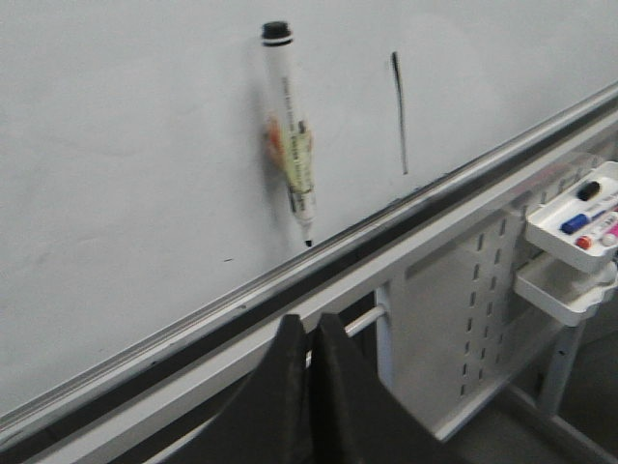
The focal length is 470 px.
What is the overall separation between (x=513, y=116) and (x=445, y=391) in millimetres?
386

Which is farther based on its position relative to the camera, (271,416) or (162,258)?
(162,258)

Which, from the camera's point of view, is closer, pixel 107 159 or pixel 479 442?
pixel 107 159

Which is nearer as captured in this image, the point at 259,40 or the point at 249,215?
the point at 259,40

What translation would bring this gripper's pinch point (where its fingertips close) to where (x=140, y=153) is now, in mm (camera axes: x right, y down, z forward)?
(-84, -63, 122)

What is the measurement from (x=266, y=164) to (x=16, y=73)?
0.133 meters

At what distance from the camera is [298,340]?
0.096 meters

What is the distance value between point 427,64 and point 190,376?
0.882ft

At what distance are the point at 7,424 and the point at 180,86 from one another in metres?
0.204

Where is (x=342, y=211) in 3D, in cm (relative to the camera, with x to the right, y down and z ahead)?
(2.4, -0.1, 34.5)

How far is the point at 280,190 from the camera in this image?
0.302 meters

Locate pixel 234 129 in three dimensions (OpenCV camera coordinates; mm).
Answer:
(-42, -46, 262)

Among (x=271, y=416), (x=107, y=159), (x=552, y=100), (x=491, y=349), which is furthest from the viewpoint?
(x=491, y=349)

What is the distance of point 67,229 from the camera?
234 mm

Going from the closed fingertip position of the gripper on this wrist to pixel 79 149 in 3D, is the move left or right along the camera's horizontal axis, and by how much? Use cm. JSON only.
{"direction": "left", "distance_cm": 10.6}

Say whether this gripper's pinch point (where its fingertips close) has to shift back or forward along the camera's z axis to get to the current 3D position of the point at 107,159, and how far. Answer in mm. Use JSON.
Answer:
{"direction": "forward", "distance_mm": 114}

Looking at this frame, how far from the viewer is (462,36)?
1.107 ft

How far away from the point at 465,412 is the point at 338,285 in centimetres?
43.3

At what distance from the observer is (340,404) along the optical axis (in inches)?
2.95

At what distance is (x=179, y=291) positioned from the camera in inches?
11.43

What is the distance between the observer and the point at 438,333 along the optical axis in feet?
1.798

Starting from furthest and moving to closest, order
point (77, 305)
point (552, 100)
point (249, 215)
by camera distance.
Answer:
point (552, 100) → point (249, 215) → point (77, 305)

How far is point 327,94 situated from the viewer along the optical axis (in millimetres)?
290

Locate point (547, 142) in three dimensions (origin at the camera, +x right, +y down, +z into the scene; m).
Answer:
(0.241, -0.071, 0.488)

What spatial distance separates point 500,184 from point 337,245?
0.211 metres

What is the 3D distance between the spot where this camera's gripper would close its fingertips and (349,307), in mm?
302

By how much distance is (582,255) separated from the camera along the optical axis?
0.517 meters
